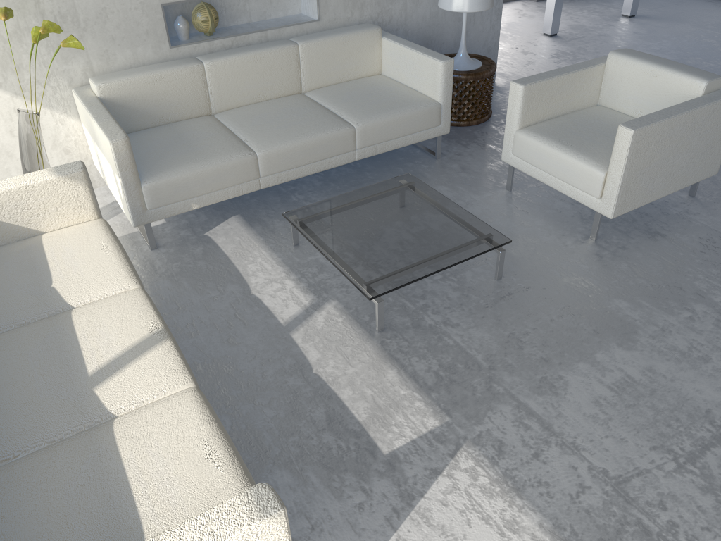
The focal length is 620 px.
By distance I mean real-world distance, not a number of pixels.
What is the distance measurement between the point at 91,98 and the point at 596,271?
2560 millimetres

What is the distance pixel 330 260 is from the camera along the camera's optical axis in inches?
103

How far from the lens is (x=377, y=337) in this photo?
2499 mm

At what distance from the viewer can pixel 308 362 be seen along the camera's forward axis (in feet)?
7.86

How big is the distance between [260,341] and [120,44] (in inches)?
73.6

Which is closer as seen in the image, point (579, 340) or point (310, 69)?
point (579, 340)

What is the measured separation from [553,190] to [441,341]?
1.41 meters

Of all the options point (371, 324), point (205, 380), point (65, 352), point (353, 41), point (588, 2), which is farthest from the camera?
point (588, 2)

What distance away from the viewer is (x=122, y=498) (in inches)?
58.9

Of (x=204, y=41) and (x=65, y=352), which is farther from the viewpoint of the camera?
(x=204, y=41)

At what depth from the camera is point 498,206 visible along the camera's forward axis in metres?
3.30

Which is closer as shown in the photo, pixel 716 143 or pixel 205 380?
pixel 205 380

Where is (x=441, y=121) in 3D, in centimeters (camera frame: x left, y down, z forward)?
(-47, -86, 362)

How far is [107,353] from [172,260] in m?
1.11

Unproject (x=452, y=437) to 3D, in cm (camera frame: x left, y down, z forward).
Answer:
(-31, 56, 209)

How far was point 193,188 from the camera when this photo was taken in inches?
117

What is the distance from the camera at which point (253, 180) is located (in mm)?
3149

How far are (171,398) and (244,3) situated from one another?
2.77 m

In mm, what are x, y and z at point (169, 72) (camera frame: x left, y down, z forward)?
(994, -1027, 3248)

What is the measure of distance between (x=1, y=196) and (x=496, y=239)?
198 centimetres

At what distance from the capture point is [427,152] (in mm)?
3825

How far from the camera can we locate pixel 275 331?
2.54m

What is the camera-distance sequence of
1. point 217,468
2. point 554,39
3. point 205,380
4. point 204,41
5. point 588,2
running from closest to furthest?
point 217,468, point 205,380, point 204,41, point 554,39, point 588,2
